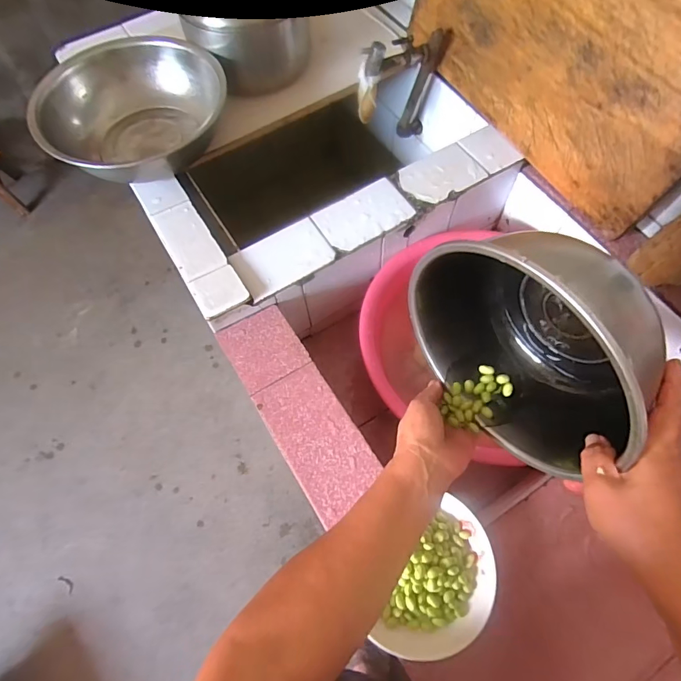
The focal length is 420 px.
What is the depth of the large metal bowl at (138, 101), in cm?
74.2
